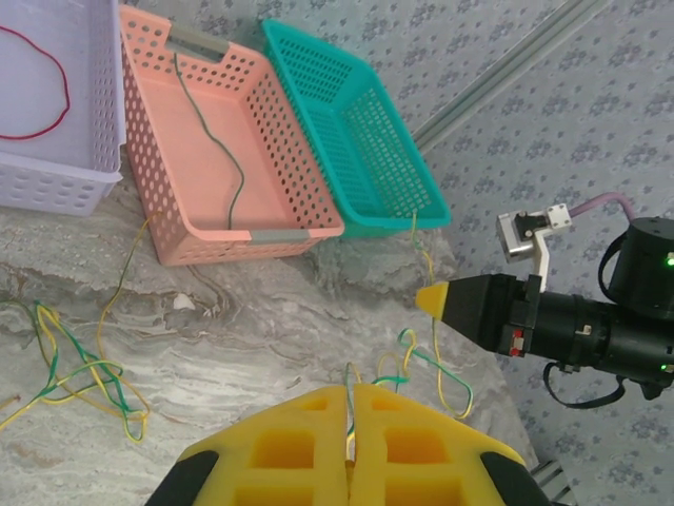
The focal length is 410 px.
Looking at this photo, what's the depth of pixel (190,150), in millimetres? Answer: 514
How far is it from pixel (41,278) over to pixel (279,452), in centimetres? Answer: 36.1
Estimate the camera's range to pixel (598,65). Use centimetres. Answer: 74.9
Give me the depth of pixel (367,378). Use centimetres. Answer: 53.2
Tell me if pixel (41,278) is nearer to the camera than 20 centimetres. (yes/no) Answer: No.
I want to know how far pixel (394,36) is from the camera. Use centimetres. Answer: 73.2
